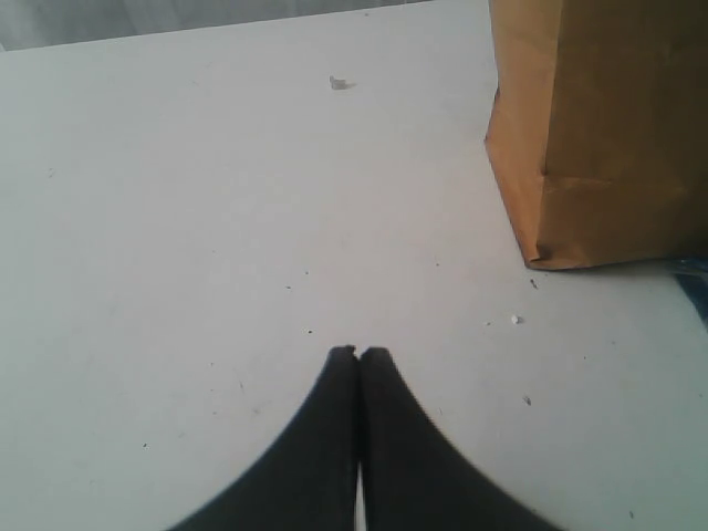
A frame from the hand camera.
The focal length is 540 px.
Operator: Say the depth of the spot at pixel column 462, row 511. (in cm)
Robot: 6.2 centimetres
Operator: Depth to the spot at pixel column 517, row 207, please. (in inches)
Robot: 13.4 inches
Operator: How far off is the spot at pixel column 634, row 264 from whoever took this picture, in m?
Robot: 0.320 metres
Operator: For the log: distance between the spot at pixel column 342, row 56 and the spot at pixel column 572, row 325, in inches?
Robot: 15.7 inches
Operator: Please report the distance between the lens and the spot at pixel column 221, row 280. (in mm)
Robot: 344 millimetres
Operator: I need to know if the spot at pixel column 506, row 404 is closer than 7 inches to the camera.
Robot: no
